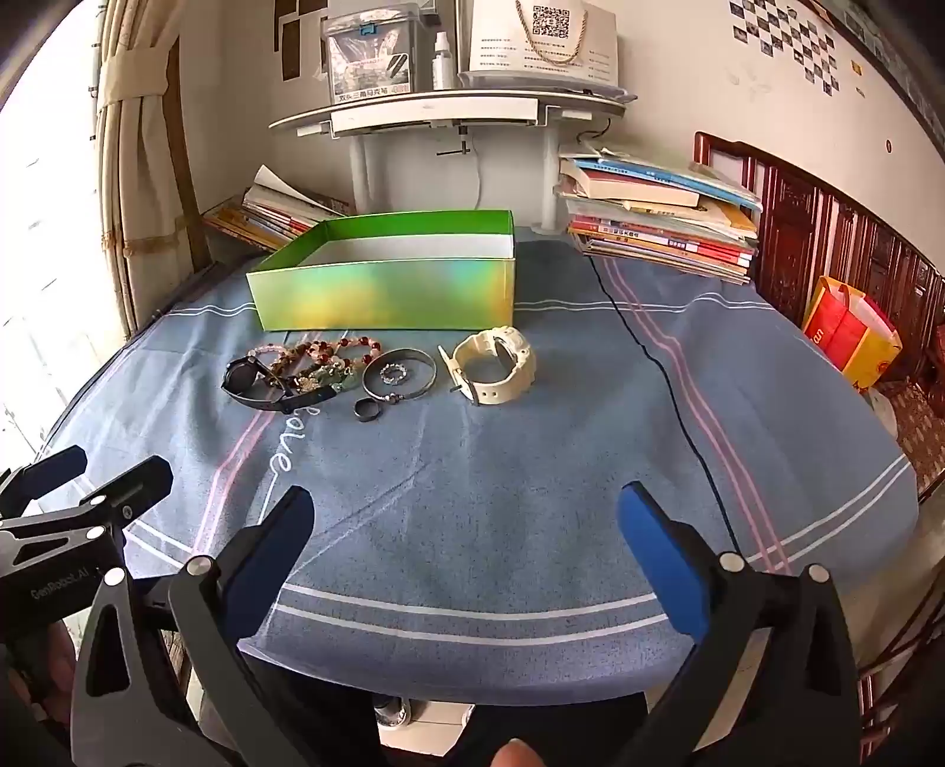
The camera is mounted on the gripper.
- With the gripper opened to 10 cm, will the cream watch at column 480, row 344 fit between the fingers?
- Yes.
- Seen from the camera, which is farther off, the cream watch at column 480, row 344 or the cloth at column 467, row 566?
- The cream watch.
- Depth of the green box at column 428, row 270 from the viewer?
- 30.3 cm.
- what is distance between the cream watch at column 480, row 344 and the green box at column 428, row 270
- 8.1 cm.
